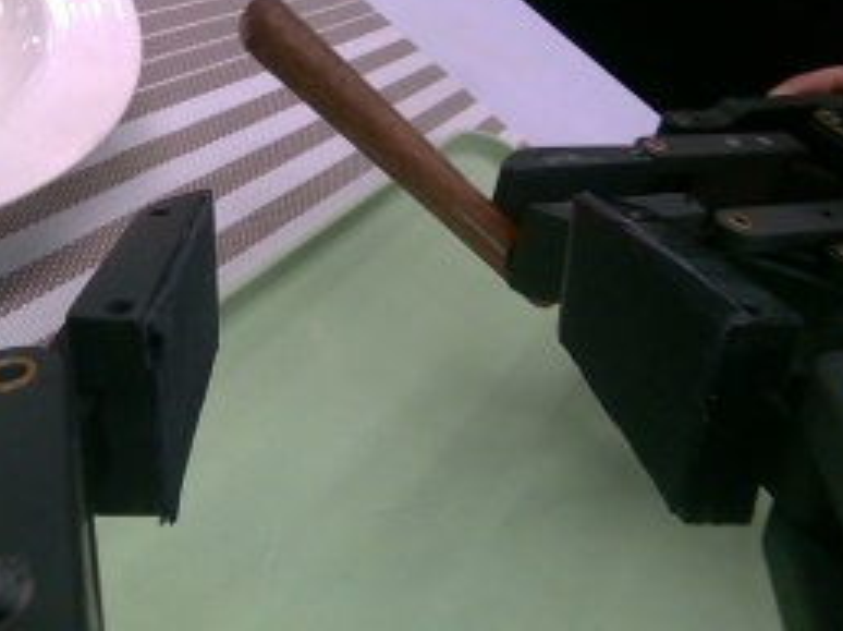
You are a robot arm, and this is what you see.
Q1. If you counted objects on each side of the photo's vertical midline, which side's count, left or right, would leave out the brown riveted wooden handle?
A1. right

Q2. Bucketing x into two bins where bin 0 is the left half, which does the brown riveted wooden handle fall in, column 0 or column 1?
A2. column 0

